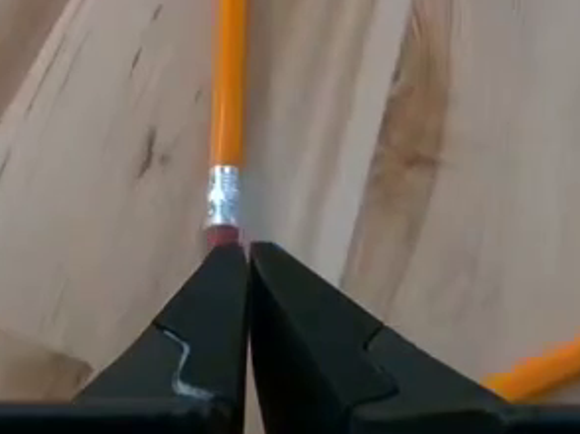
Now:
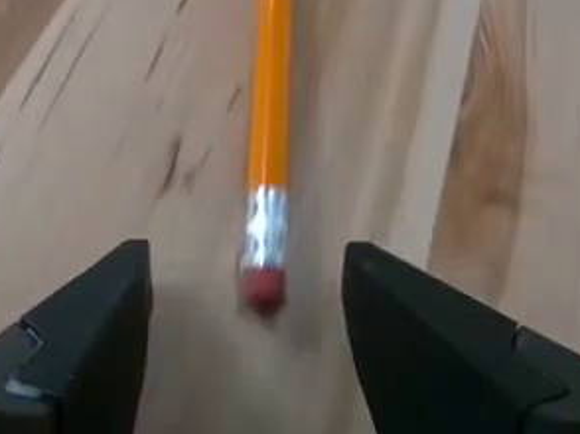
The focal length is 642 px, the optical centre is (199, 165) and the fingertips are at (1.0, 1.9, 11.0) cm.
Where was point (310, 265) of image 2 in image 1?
[261, 224]
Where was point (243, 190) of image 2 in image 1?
[206, 167]
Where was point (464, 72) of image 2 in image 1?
[396, 55]
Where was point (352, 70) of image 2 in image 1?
[298, 61]
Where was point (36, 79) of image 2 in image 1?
[38, 89]
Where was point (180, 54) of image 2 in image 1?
[154, 59]
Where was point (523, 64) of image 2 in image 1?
[449, 43]
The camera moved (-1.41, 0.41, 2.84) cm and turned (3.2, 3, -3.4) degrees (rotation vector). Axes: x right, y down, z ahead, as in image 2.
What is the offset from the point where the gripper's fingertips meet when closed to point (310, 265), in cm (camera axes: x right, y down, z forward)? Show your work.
Same point in image 1: (261, 224)
Lens distortion: small
Corrected for the turn = (261, 224) rotated by (-3.2, -3, 3.4) degrees = (223, 263)
Shift in x = 223 - 310 = -87 px
Pixels from centre = 223 - 199 = 24 px
Depth = (focal length * move right - pixels from centre * move ahead) / shift = (642 * (-1.41) - 24 * 2.84) / (-87) = (-905.22 - 68.16) / (-87) = -973.38 / (-87) = 11.2 cm
Right of the camera = (x - centre x) * depth / focal length = (310 - 199) * 11.2 / 642 = 1.9 cm
Down from the camera = (y - centre y) * depth / focal length = (265 - 165) * 11.2 / 642 = 1.7 cm
From the fingertips = (right, down, depth) - fingertips = (1.9, 1.7, 11.2) - (1.0, 1.9, 11.0) = (0.9, -0.2, 0.2) cm
Between the fingers? yes
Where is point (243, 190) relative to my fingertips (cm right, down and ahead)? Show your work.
Same point in image 1: (206, 167)
Lens distortion: small
Corrected for the turn = (206, 167) rotated by (-3.2, -3, 3.4) degrees = (171, 202)
Shift in x = 171 - 243 = -72 px
Pixels from centre = 171 - 199 = -28 px
Depth = (focal length * move right - pixels from centre * move ahead) / shift = (642 * (-1.41) - (-28) * 2.84) / (-72) = (-905.22 - (-79.52)) / (-72) = -825.7 / (-72) = 11.5 cm
Right of the camera = (x - centre x) * depth / focal length = (243 - 199) * 11.5 / 642 = 0.8 cm
Down from the camera = (y - centre y) * depth / focal length = (190 - 165) * 11.5 / 642 = 0.4 cm
From the fingertips = (right, down, depth) - fingertips = (0.8, 0.4, 11.5) - (1.0, 1.9, 11.0) = (-0.2, -1.5, 0.5) cm
Between the fingers? maybe
